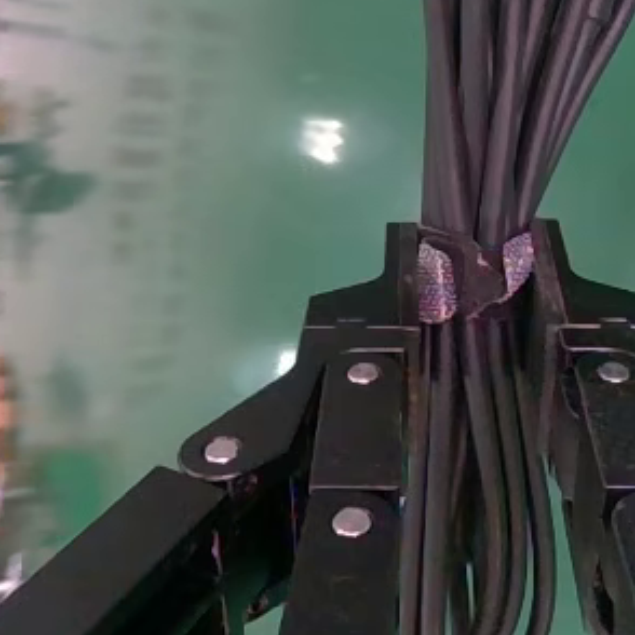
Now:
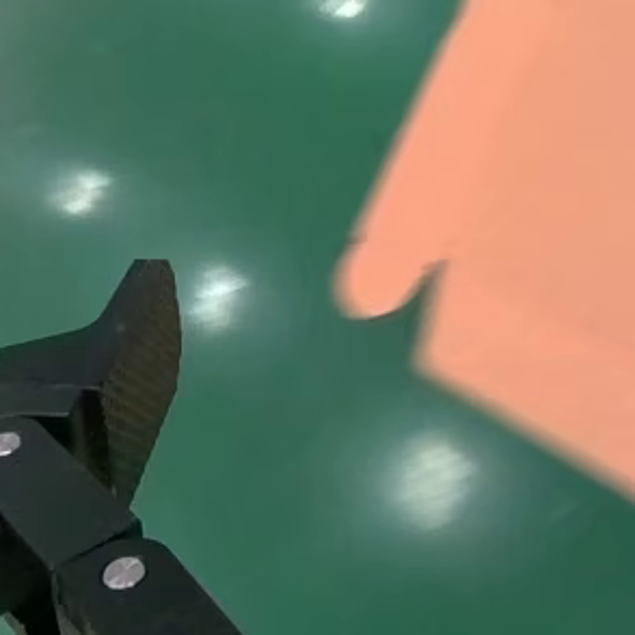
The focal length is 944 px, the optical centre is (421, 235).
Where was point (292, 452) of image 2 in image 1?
out of view
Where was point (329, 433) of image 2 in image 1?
out of view
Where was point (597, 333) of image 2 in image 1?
out of view
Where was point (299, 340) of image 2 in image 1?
out of view
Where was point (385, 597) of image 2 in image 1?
out of view
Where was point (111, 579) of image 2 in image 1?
on the gripper
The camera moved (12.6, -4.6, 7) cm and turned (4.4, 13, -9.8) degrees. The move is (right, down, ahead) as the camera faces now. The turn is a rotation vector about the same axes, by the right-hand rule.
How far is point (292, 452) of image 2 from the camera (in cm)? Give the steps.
In image 1: out of view, so can't triangulate
Estimated depth ~ 49.2 cm
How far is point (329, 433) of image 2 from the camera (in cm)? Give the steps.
In image 1: out of view, so can't triangulate
Estimated depth ~ 48.0 cm
